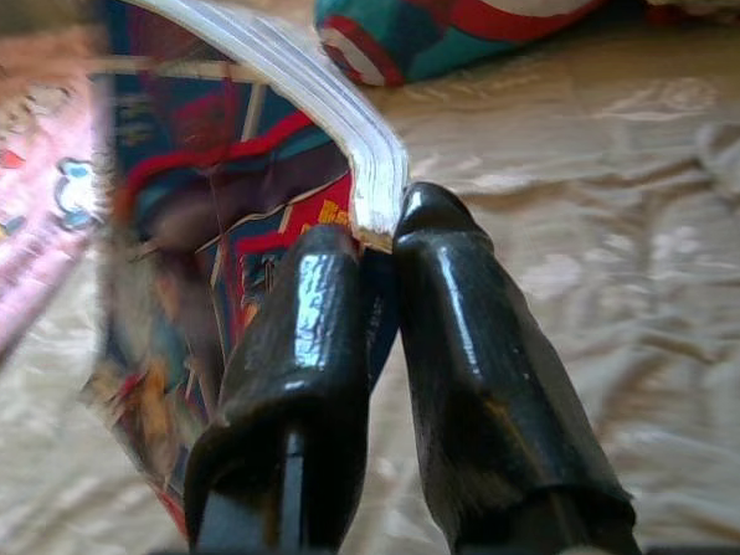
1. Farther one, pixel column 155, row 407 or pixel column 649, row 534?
Probably pixel column 649, row 534.
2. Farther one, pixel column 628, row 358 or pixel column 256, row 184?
Probably pixel column 628, row 358.
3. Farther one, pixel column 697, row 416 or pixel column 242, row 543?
Probably pixel column 697, row 416.
